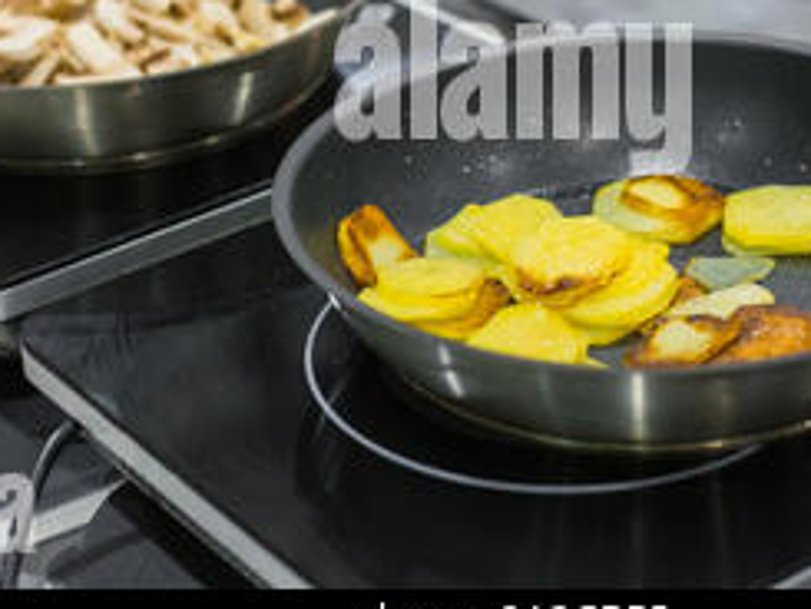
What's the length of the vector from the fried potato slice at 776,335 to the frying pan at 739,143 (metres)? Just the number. 0.181
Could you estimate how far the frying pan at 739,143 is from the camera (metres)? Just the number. 1.191
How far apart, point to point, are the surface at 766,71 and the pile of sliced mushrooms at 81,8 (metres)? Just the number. 0.319
